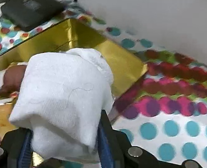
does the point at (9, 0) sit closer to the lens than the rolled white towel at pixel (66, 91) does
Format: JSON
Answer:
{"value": false}
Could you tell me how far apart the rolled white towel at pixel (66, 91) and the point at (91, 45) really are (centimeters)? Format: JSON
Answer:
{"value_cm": 20.1}
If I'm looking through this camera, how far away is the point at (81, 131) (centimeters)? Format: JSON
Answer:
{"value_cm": 9.5}
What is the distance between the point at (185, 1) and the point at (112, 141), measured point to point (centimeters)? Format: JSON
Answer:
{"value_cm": 26.7}
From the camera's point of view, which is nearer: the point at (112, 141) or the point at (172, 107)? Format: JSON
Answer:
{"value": "point at (112, 141)"}
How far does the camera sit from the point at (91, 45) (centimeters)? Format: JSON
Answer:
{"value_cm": 28.8}
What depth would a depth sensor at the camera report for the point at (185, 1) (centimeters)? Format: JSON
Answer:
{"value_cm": 26.7}
